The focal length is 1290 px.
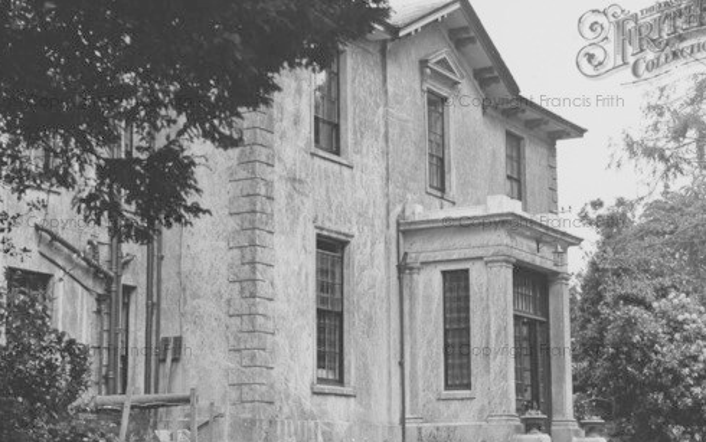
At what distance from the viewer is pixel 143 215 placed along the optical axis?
35.9 feet

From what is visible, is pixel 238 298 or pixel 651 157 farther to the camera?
pixel 651 157

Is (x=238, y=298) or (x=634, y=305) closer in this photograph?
(x=238, y=298)

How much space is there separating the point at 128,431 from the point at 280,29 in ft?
37.3

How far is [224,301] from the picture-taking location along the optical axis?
67.9ft

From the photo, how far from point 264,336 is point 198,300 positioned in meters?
1.42

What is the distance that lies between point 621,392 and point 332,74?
35.5 ft

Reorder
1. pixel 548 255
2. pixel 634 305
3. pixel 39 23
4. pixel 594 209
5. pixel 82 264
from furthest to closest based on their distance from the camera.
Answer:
1. pixel 594 209
2. pixel 634 305
3. pixel 548 255
4. pixel 82 264
5. pixel 39 23

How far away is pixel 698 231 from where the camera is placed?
2960 centimetres

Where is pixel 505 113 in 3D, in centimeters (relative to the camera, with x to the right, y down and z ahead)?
(335, -238, 2842)

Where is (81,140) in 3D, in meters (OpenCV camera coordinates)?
(-2.25, -0.67, 10.64)

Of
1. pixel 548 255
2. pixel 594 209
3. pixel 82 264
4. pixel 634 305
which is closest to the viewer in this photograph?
pixel 82 264

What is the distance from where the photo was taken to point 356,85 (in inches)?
917

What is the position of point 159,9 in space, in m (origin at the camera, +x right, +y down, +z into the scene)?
(-1.47, -1.60, 9.74)

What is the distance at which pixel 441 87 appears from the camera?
26017 mm

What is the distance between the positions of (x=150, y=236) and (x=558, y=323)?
1576 cm

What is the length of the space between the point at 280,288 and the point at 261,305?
1.96 ft

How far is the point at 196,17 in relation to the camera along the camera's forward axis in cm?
970

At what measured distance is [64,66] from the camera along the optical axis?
9.94m

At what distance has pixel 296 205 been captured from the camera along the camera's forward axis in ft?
70.4

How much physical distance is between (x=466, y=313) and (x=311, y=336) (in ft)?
11.0

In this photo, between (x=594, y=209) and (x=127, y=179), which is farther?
(x=594, y=209)

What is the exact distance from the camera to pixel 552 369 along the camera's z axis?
25787mm
